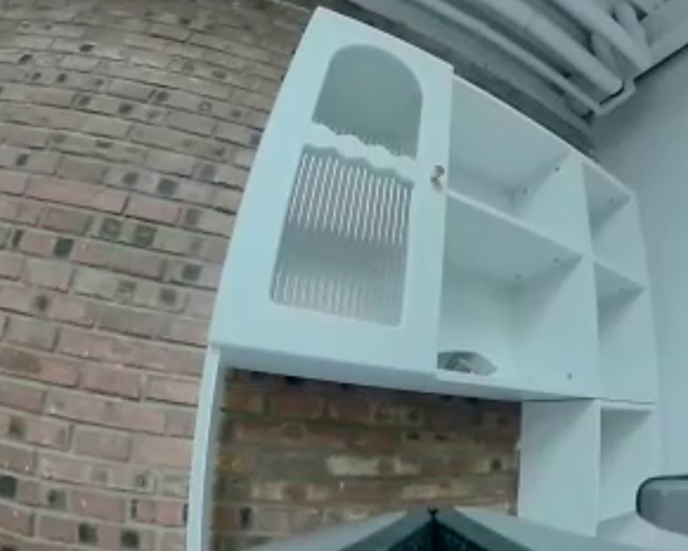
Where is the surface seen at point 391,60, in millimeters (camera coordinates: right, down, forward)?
(75, -412, 638)

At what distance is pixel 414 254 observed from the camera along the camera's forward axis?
51.4 cm

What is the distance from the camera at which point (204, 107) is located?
845mm

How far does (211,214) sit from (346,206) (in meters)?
0.39

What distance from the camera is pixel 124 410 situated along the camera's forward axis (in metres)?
0.60

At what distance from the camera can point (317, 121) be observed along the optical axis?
56.0 cm

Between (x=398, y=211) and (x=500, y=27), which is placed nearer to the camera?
(x=398, y=211)

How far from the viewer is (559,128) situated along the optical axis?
4.330 feet

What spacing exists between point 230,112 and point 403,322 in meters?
0.70

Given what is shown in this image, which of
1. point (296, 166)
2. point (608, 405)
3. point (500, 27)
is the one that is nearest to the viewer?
point (296, 166)

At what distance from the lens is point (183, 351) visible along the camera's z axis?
2.195 feet

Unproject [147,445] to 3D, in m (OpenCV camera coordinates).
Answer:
(-0.374, 0.299, 0.595)

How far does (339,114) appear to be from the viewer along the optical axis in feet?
1.93

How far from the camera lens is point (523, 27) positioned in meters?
1.01

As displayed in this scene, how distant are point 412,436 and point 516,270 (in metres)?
0.47

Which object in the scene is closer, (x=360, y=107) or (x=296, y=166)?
(x=296, y=166)

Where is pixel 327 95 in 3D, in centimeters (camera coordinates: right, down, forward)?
(-3.5, -30.6, 59.4)

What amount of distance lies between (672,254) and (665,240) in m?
0.06

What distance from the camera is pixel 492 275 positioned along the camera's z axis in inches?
33.28

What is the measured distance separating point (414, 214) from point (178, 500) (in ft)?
2.16

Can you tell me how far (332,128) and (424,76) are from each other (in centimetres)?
23.6

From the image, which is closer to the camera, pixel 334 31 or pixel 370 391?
pixel 334 31

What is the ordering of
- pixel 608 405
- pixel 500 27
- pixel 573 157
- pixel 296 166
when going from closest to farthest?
pixel 296 166, pixel 608 405, pixel 573 157, pixel 500 27
